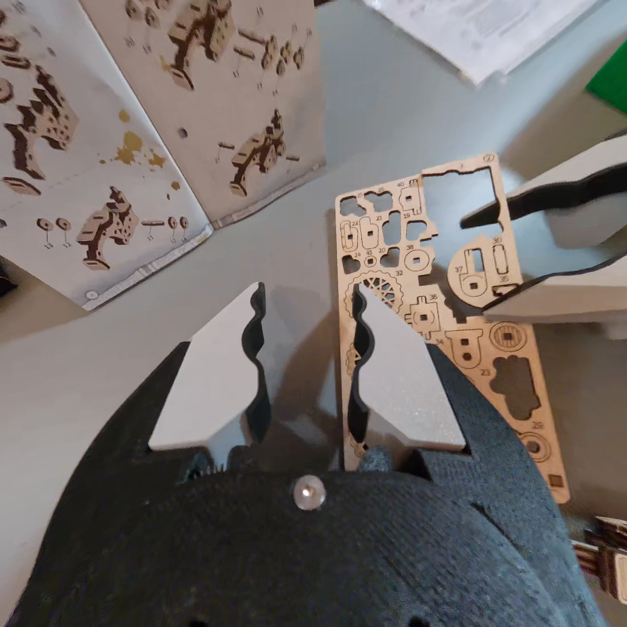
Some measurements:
**Depth of pixel 365,410 from the viewer, in centimetres? Answer in JSON.**
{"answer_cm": 7.1}

**Is the camera more than 24 cm away from pixel 607,436? Answer in JSON.**
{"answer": false}

**Give me the range from the camera to pixel 366,40. Give it in centimetres. Answer in JSON.**
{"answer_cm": 22.6}

**Give me the range from the camera to pixel 411,315. Give it in centimetres. Answer in JSON.**
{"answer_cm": 13.8}

**Can you tell how far pixel 358,243 is from the camera, in centimetres? Answer in JSON.**
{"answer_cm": 16.3}

